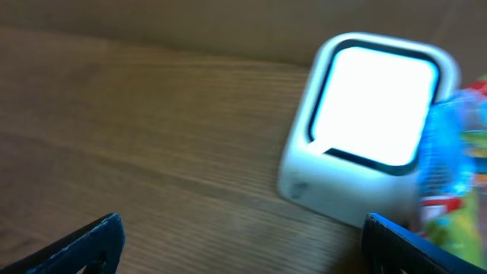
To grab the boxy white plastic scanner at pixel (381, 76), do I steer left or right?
right

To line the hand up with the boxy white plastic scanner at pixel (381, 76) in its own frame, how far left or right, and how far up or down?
right 9.2 cm, up 3.9 cm

